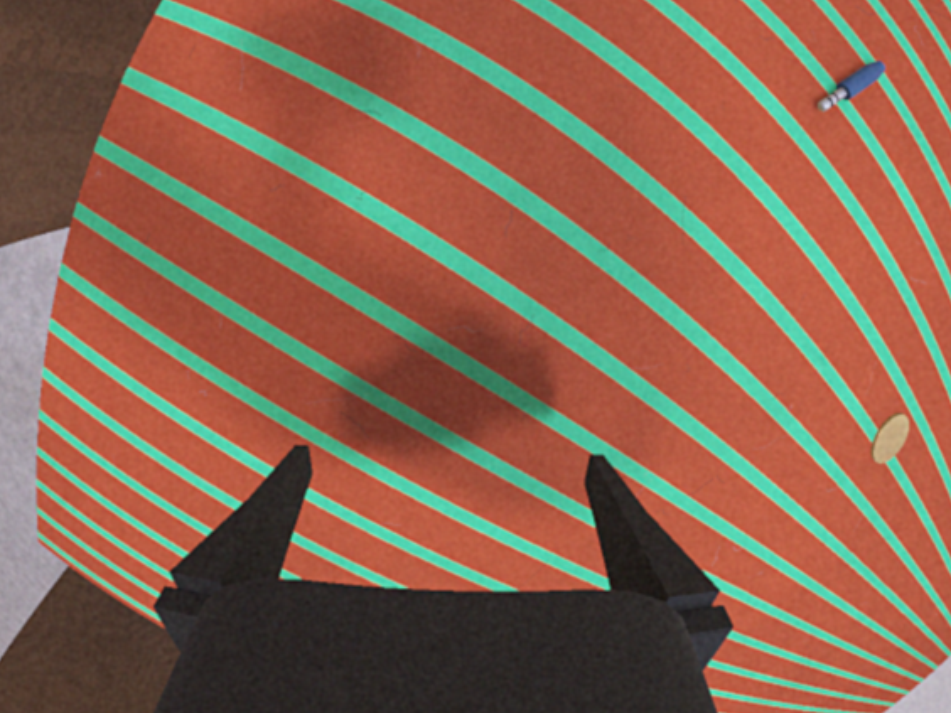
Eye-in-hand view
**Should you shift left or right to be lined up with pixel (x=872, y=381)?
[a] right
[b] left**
a

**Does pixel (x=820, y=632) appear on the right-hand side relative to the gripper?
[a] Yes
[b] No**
a

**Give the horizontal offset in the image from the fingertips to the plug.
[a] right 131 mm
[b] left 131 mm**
a

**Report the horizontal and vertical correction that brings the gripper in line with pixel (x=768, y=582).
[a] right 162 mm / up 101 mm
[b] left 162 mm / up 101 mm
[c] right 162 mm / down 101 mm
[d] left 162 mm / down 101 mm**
c

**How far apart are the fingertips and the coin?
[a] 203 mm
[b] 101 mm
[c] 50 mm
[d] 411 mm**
a

